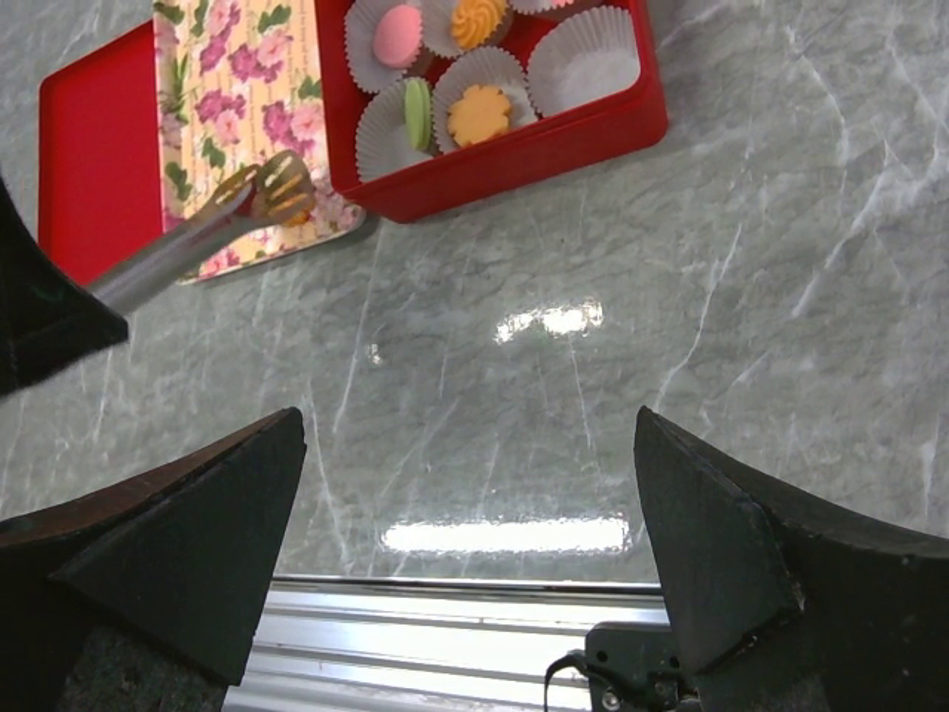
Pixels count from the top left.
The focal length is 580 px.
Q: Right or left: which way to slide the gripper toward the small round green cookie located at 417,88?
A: left
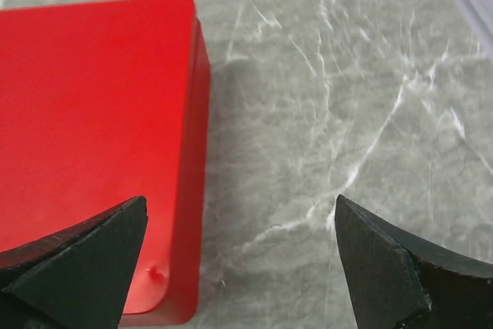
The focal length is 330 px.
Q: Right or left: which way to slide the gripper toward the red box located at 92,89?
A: left
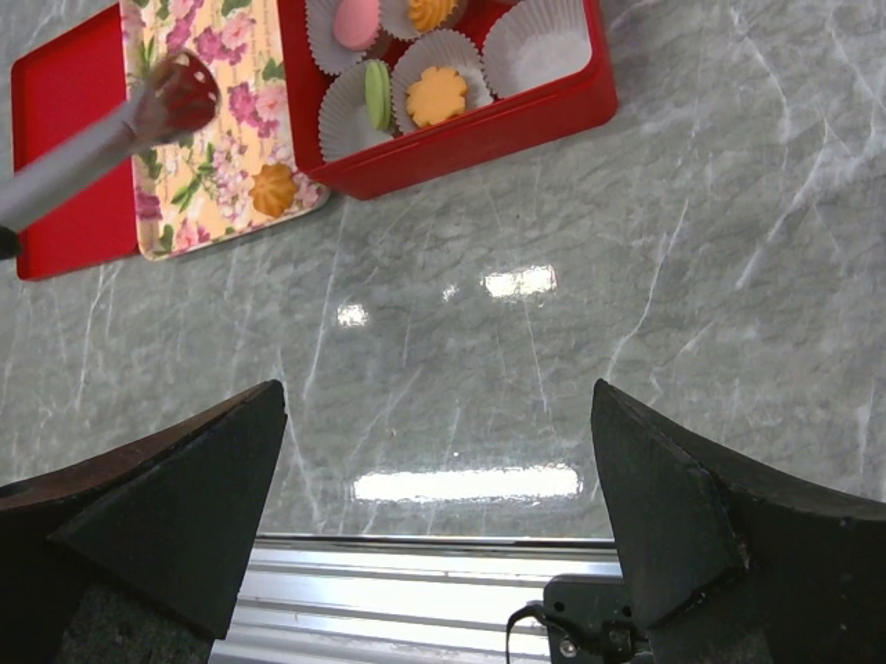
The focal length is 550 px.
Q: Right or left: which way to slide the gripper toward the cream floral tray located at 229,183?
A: left
